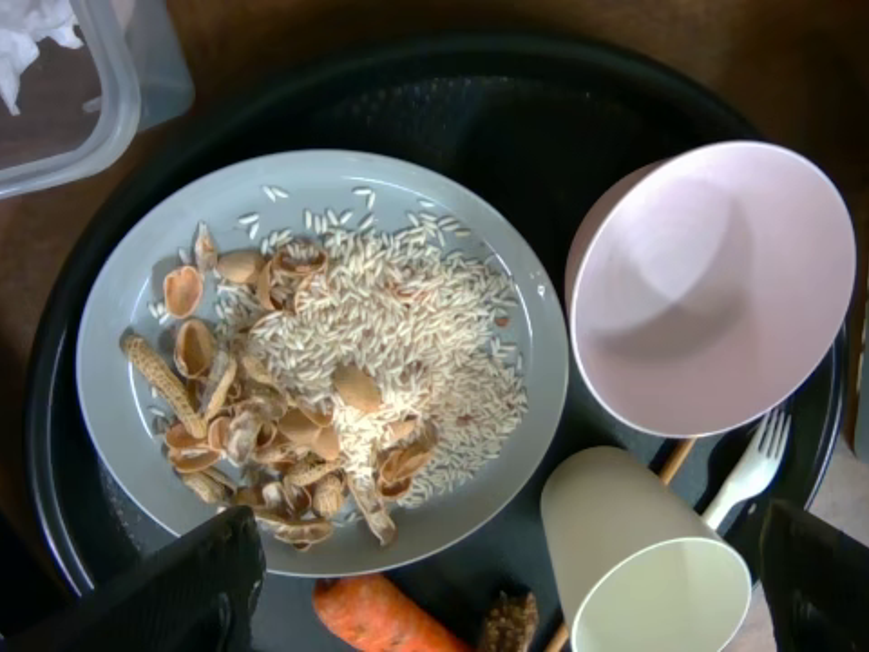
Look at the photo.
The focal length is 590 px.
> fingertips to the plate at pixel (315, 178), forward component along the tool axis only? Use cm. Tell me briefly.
The plate at pixel (315, 178): 14.6 cm.
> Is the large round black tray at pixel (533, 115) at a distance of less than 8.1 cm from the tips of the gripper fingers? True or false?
False.
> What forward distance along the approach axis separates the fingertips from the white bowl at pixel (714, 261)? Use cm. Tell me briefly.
Estimated 18.5 cm.
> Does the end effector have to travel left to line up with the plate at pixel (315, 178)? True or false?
True.
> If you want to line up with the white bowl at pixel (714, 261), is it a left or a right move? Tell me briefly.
Right, as far as I can tell.
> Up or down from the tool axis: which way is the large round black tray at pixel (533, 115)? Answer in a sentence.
Shift up.
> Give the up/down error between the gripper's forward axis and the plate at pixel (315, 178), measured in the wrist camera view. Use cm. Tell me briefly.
Approximately 2.6 cm up.
